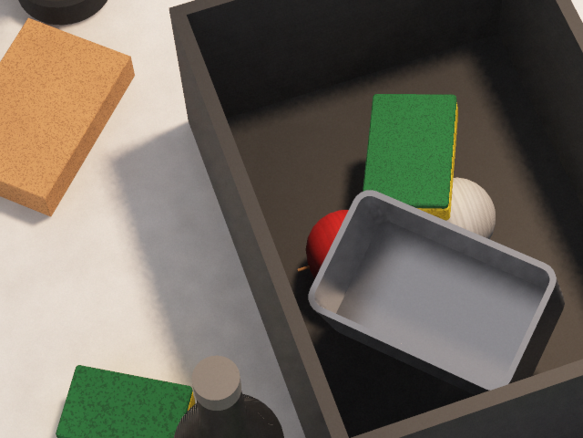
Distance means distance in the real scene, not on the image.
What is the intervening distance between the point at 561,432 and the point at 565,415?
0.118 ft

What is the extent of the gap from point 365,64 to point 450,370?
0.364 metres

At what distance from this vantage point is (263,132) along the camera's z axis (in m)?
1.482

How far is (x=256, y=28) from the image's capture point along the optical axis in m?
1.389

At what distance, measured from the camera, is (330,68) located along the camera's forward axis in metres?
1.478

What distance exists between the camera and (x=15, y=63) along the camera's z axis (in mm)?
1491

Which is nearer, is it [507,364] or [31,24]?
[507,364]

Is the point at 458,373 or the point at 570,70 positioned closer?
the point at 458,373

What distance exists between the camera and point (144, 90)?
1511mm

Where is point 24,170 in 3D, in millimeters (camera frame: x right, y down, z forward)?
(-227, -41, 1439)

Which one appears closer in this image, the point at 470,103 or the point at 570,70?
the point at 570,70

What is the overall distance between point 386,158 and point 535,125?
0.178 metres

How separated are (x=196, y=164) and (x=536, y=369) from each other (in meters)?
0.344

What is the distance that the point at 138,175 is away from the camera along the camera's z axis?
147.0 centimetres

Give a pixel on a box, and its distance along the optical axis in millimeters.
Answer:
(54, 110), 1466 millimeters

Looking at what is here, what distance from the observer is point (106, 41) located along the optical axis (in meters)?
1.538

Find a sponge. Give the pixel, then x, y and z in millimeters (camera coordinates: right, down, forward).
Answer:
[413, 150], at (98, -55, 1365)

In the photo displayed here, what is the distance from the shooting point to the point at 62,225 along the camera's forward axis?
1.449 m

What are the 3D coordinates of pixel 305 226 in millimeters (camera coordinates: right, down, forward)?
(12, 7, 1436)
